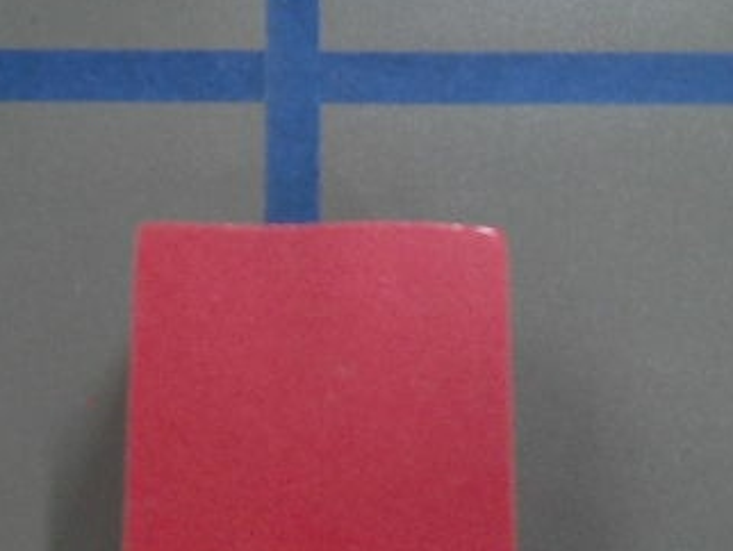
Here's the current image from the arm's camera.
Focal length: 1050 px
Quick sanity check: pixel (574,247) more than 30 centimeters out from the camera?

No.

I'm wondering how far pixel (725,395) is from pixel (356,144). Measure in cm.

7.9

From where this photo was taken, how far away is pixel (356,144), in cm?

19.6

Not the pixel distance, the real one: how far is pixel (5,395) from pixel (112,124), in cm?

5.4

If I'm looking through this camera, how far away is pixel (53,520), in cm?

17.9

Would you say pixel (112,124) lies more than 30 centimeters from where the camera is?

No.

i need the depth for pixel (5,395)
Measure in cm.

18.2

